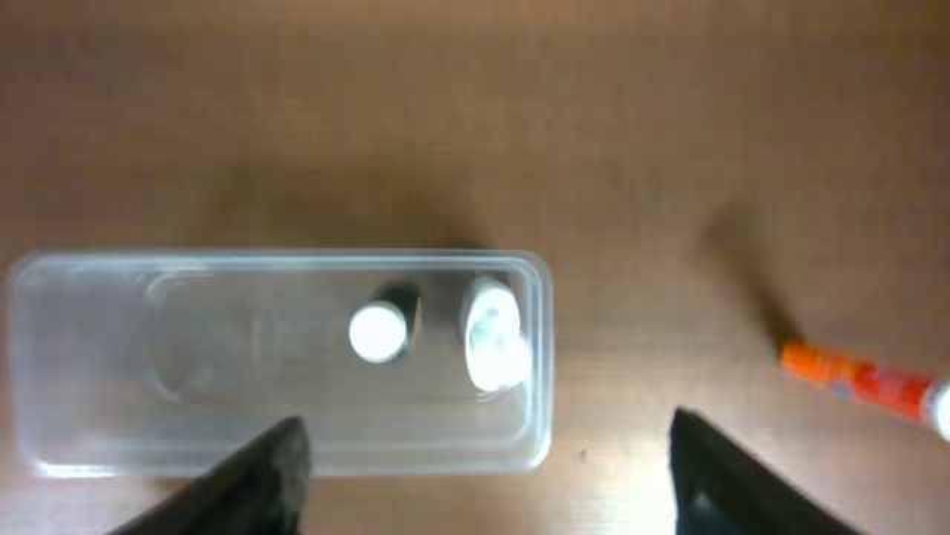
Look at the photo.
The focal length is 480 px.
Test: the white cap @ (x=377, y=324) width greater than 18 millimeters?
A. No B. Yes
B
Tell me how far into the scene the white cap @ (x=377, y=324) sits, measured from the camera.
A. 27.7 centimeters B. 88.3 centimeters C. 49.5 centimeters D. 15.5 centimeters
A
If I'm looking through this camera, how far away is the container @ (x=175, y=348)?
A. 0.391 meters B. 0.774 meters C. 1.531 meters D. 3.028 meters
A
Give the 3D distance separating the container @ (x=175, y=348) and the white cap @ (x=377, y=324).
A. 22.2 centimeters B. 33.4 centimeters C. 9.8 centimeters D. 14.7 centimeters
A
